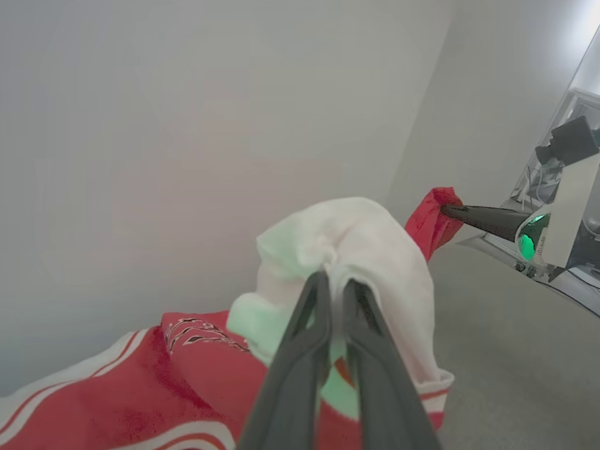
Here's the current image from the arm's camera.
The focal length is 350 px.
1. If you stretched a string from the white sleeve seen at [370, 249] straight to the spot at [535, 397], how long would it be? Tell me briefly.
Approximately 37.7 centimeters.
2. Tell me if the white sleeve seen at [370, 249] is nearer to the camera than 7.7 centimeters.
No.
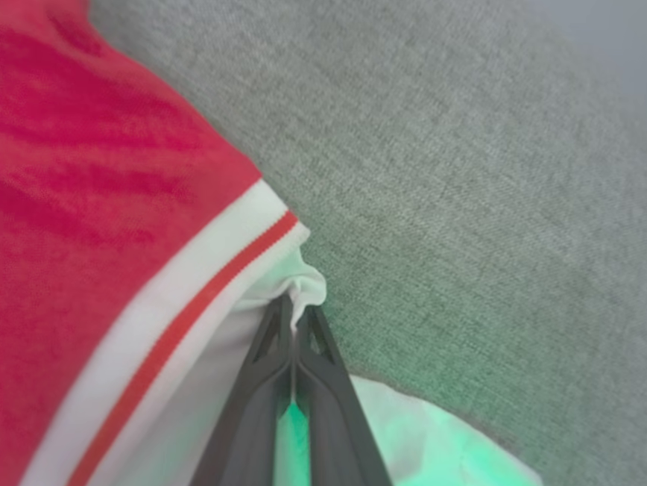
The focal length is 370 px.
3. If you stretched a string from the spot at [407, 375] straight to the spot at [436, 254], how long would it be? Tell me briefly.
Approximately 3.5 centimeters.
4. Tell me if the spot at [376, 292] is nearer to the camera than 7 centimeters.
No.
